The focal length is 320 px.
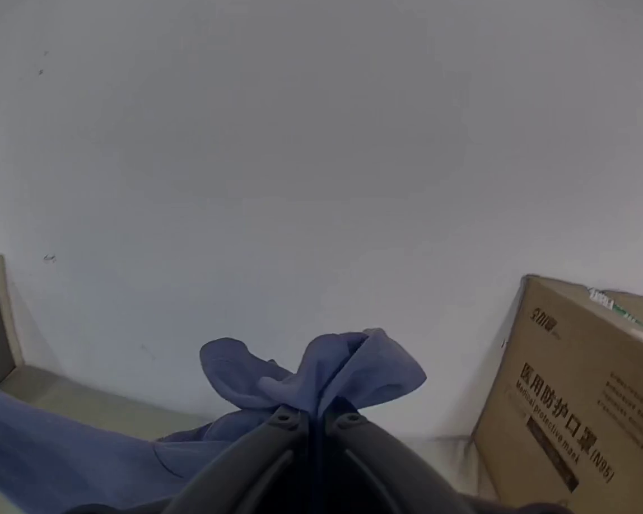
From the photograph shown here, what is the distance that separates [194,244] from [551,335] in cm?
79.4

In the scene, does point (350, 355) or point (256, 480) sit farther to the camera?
point (350, 355)

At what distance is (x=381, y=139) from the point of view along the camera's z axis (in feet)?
1.992

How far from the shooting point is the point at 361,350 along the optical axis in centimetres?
12.1

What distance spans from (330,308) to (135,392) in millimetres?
614

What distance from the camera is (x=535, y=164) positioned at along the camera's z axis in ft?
1.979

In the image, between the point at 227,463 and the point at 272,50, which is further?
the point at 272,50

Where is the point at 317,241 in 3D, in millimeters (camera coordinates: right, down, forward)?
(-7, -32, 654)

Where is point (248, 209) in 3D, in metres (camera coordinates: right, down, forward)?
(-0.150, -0.100, 0.643)

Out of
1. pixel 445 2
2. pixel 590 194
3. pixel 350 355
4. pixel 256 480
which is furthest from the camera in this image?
pixel 590 194

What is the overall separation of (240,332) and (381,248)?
36.7 centimetres

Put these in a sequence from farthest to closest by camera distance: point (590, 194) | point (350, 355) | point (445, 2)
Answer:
point (590, 194) → point (445, 2) → point (350, 355)

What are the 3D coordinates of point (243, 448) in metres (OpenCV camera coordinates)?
(-0.021, 0.053, 0.075)

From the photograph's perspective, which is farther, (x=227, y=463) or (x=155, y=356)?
(x=155, y=356)

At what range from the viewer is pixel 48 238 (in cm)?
66.4

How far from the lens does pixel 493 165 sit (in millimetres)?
609

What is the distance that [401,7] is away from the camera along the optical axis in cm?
54.0

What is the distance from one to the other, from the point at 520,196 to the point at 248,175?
1.960ft

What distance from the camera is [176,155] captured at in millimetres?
620

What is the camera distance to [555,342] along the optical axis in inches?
20.64

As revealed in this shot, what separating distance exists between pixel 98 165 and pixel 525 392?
113.1cm

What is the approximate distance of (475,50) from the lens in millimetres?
554

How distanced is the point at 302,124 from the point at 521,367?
2.403ft
